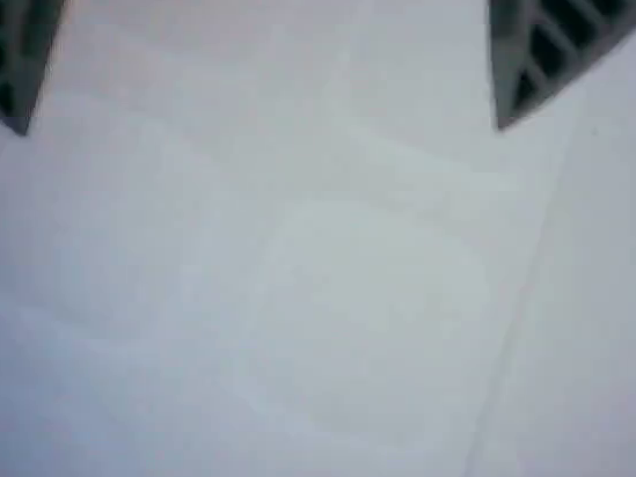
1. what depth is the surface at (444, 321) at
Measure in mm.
263 millimetres
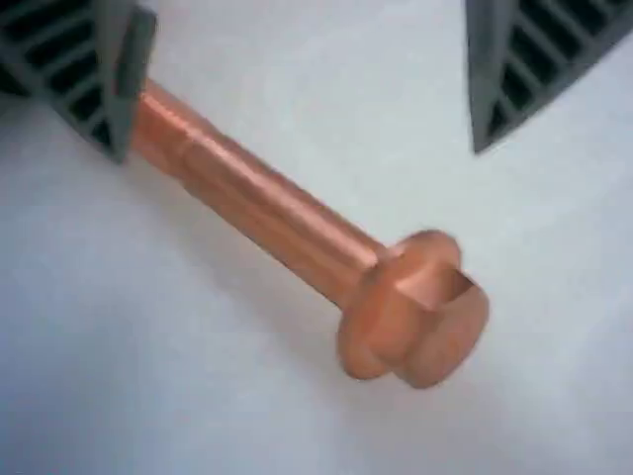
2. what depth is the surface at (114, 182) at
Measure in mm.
156 millimetres
